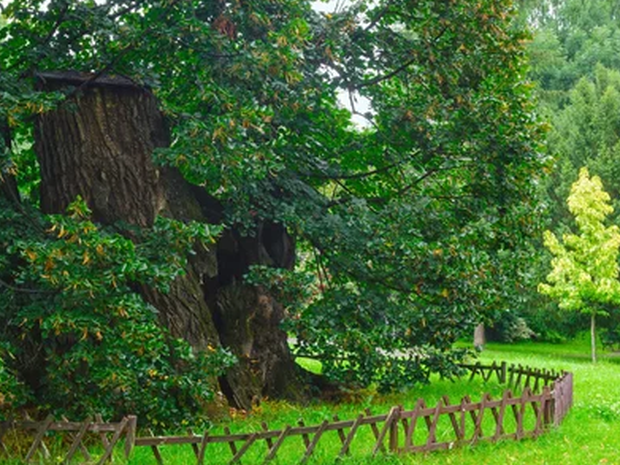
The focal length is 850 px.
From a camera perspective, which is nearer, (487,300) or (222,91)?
(222,91)

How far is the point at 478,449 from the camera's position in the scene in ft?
39.2

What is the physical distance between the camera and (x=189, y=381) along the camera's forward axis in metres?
11.1

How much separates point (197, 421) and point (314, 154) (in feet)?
20.2

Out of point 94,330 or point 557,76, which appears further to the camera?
point 557,76

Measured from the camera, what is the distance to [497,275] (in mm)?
15266

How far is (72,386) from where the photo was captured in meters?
10.6

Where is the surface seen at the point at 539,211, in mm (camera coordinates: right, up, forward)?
(4230, 382, 16026)

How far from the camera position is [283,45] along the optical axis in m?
11.6

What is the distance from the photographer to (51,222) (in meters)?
10.6

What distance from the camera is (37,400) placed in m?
11.1

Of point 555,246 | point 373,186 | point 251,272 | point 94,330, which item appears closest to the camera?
point 94,330

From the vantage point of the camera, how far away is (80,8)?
11.8 metres

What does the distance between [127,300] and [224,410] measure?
4.20 metres

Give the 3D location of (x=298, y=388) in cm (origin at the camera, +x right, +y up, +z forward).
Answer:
(-22, -296, 1625)

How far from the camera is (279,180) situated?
14.8m

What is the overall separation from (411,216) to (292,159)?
230 cm

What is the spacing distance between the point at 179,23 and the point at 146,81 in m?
1.31

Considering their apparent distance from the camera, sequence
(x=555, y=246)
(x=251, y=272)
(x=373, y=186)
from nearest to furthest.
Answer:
(x=251, y=272), (x=373, y=186), (x=555, y=246)

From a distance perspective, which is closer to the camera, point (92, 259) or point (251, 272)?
point (92, 259)

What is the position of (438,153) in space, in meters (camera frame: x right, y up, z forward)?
(2.29, 1.42, 15.42)

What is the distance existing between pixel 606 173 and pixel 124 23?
95.7 feet

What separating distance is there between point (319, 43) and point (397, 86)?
244 cm
